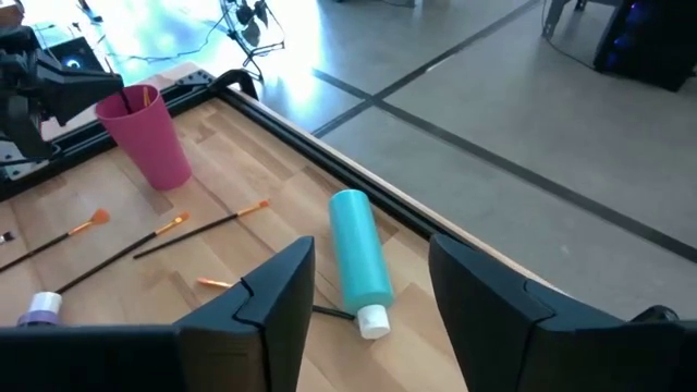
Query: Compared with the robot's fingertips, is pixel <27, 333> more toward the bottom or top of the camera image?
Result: Pixel <27, 333> is nearer the bottom of the camera image than the robot's fingertips.
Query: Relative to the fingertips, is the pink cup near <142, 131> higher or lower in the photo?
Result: The pink cup near <142, 131> is higher in the photo.
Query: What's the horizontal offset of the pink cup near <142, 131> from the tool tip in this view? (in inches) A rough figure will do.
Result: It comes to 10 in to the left.
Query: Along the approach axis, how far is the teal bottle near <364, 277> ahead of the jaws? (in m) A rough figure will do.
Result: Close to 0.19 m.
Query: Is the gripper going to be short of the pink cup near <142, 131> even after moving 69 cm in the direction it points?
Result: no
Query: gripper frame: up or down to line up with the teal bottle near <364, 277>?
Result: Shift down.
